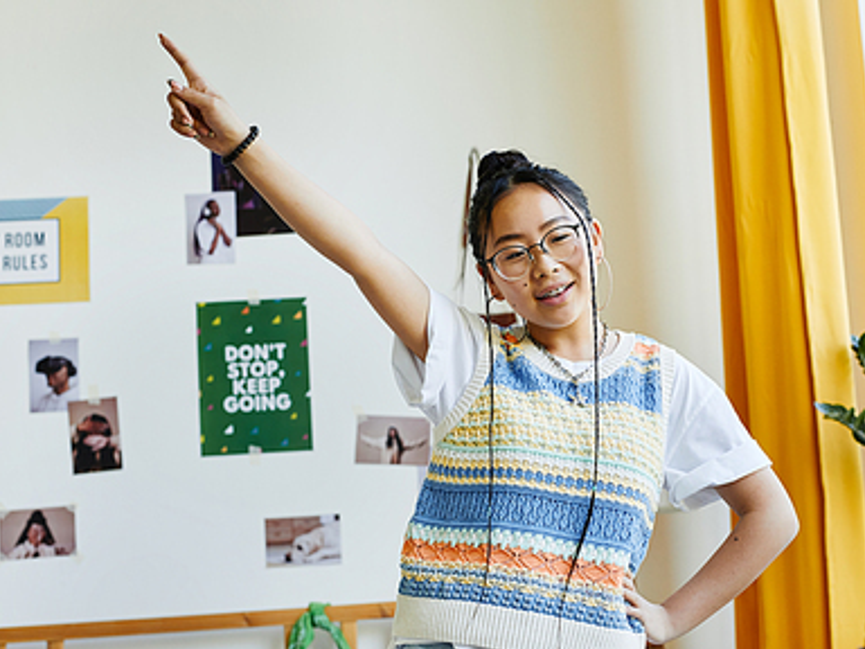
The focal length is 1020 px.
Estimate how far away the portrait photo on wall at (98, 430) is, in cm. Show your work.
Endpoints: (91, 401), (98, 471)
Real size ≈ 15.7 cm
Apparent size = √((98 - 91)² + (471 - 401)²) = 70 px
Depth = focal length · real size / apparent size = 1020 · 15.7 / 70 = 228.8 cm
